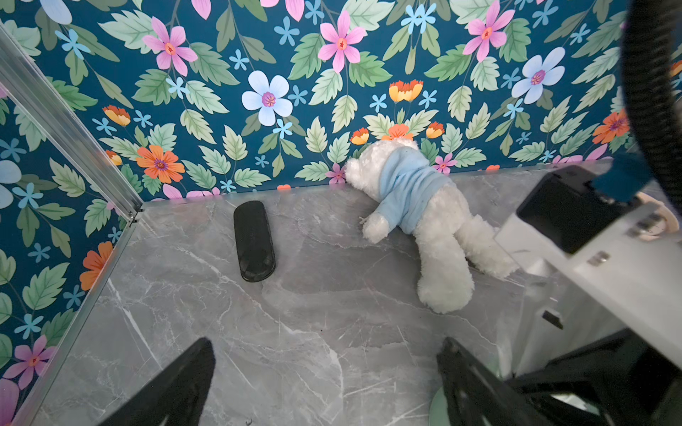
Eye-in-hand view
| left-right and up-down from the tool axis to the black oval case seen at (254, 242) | left by 12.7 centimeters and down by 13.5 centimeters |
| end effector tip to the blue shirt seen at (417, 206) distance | 31.3 centimeters |
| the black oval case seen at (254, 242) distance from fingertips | 33.6 centimeters |
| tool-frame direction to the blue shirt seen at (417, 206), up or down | down |
